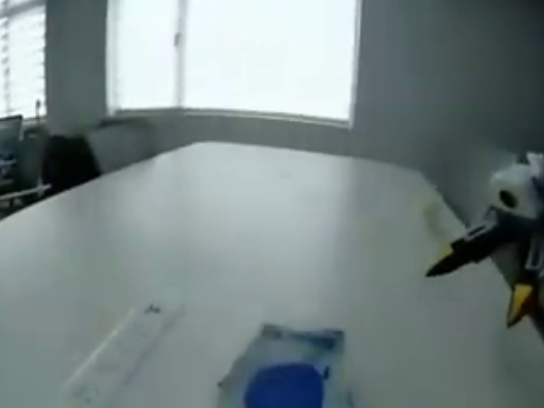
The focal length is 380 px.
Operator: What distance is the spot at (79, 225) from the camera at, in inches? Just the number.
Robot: 30.4
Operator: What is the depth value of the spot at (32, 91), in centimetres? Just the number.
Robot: 281.2
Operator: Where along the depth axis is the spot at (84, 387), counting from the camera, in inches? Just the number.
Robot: 13.0
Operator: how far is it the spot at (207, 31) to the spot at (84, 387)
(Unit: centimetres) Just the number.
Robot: 255.0
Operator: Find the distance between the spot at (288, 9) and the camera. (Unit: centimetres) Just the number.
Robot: 228.4
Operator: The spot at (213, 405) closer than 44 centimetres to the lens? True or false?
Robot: True.
